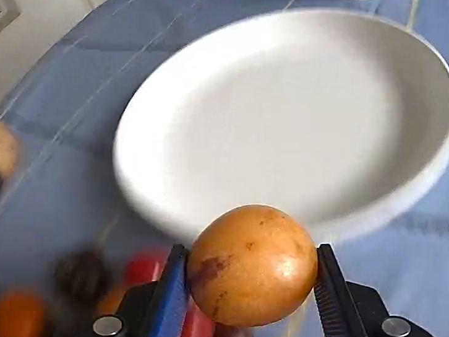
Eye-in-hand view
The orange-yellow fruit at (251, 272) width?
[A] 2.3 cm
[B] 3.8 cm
B
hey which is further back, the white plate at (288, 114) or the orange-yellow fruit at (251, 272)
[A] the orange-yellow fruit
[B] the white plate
B
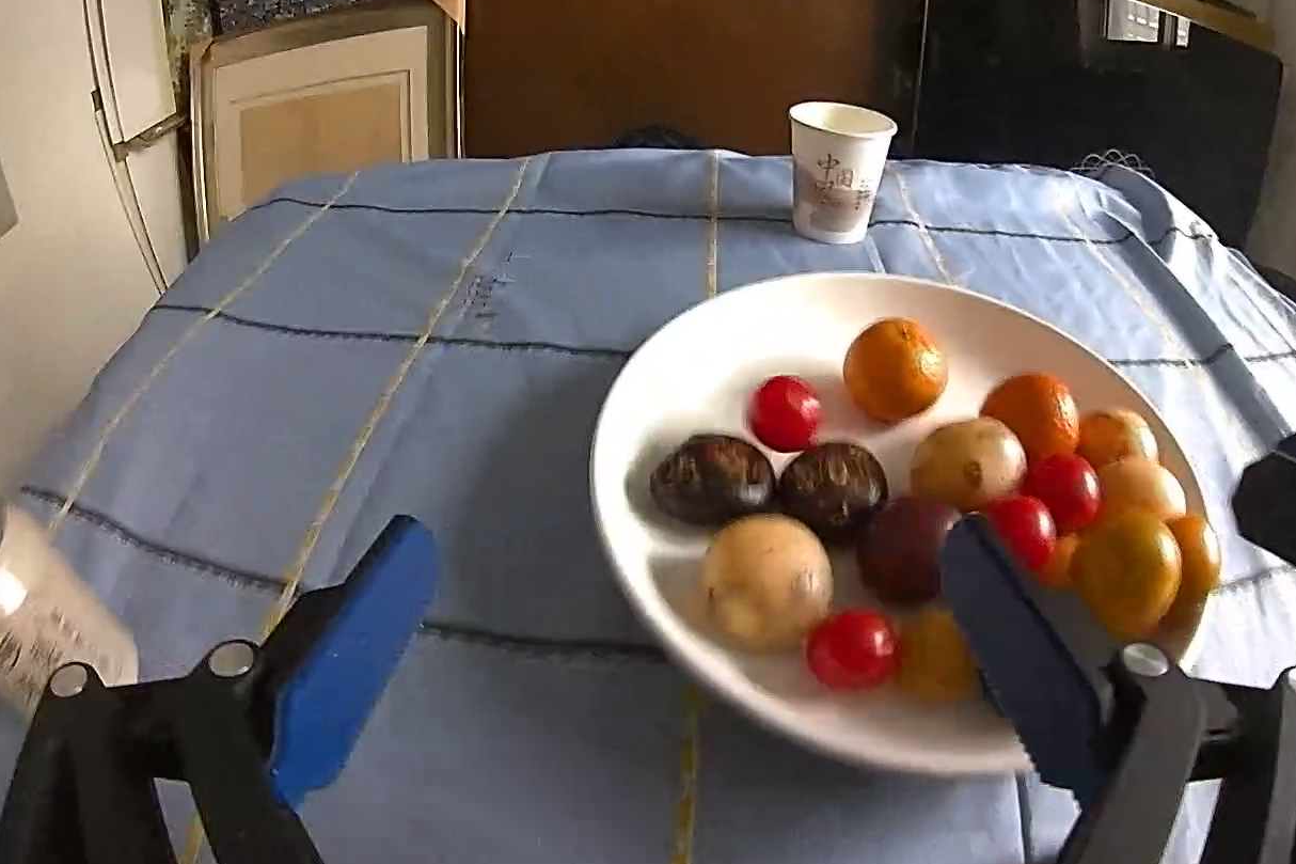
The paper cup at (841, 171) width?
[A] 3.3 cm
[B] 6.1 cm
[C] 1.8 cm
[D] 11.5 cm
B
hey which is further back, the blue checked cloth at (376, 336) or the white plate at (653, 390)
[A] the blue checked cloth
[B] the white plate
A
